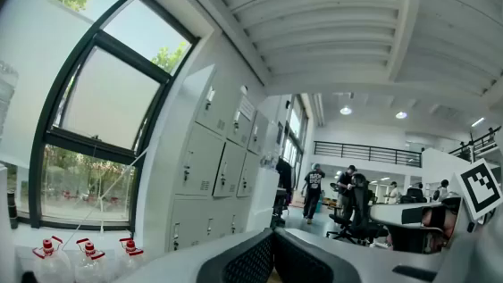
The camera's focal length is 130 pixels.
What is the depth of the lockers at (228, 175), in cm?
109.4
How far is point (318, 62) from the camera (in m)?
1.62
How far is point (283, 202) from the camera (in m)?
2.64
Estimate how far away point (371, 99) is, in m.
4.41
